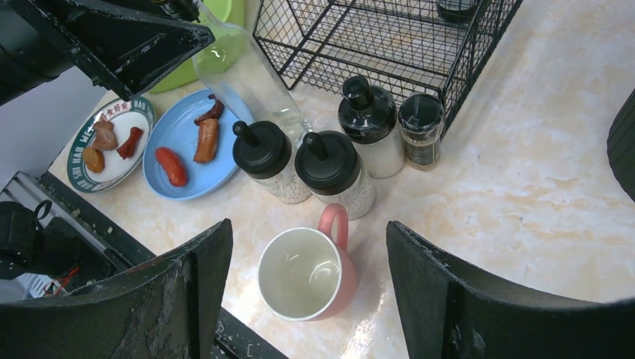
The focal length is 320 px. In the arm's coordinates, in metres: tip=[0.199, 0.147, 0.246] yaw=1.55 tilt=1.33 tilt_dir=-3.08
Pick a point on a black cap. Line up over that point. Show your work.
Black cap: at (327, 158)
Where the gripper would land: (383, 291)
Error right in the image ≈ -0.027 m
Error up in the image ≈ 0.108 m
Image right, in the arm's axes = (cos(yaw), sin(yaw)) = (cos(1.55), sin(1.55)) = (0.021, 1.000)
Image up, in the arm's axes = (-sin(yaw), cos(yaw)) = (-1.000, 0.021)
Move = error right × image right + error up × image up = -0.027 × (0.021, 1.000) + 0.108 × (-1.000, 0.021) = (-0.109, -0.025) m
New position = tip + move = (0.199, 0.147) + (-0.109, -0.025) = (0.090, 0.122) m
Length of the move = √((-0.109)² + (-0.025)²) = 0.112 m
Already lined up (within 0.02 m)? 0.112 ≥ 0.02, so no
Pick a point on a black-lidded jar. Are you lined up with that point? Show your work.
Black-lidded jar: at (421, 114)
Where the gripper would land: (383, 291)
Error right in the image ≈ 0.065 m
Error up in the image ≈ 0.144 m
Image right, in the arm's axes = (cos(yaw), sin(yaw)) = (cos(1.55), sin(1.55)) = (0.021, 1.000)
Image up, in the arm's axes = (-sin(yaw), cos(yaw)) = (-1.000, 0.021)
Move = error right × image right + error up × image up = 0.065 × (0.021, 1.000) + 0.144 × (-1.000, 0.021) = (-0.143, 0.068) m
New position = tip + move = (0.199, 0.147) + (-0.143, 0.068) = (0.056, 0.215) m
Length of the move = √((-0.143)² + 0.068²) = 0.158 m
Lined up (within 0.02 m)? 0.158 ≥ 0.02, so no
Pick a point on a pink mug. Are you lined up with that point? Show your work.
Pink mug: at (307, 278)
Where the gripper would land: (383, 291)
Error right in the image ≈ -0.082 m
Error up in the image ≈ 0.015 m
Image right, in the arm's axes = (cos(yaw), sin(yaw)) = (cos(1.55), sin(1.55)) = (0.021, 1.000)
Image up, in the arm's axes = (-sin(yaw), cos(yaw)) = (-1.000, 0.021)
Move = error right × image right + error up × image up = -0.082 × (0.021, 1.000) + 0.015 × (-1.000, 0.021) = (-0.017, -0.082) m
New position = tip + move = (0.199, 0.147) + (-0.017, -0.082) = (0.182, 0.065) m
Length of the move = √((-0.017)² + (-0.082)²) = 0.084 m
Lined up (within 0.02 m)? 0.084 ≥ 0.02, so no
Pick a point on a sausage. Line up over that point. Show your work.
Sausage: at (168, 160)
Where the gripper would land: (383, 291)
Error right in the image ≈ -0.309 m
Error up in the image ≈ 0.205 m
Image right, in the arm's axes = (cos(yaw), sin(yaw)) = (cos(1.55), sin(1.55)) = (0.021, 1.000)
Image up, in the arm's axes = (-sin(yaw), cos(yaw)) = (-1.000, 0.021)
Move = error right × image right + error up × image up = -0.309 × (0.021, 1.000) + 0.205 × (-1.000, 0.021) = (-0.211, -0.305) m
New position = tip + move = (0.199, 0.147) + (-0.211, -0.305) = (-0.012, -0.158) m
Length of the move = √((-0.211)² + (-0.305)²) = 0.371 m
Already lined up (within 0.02 m)? 0.371 ≥ 0.02, so no
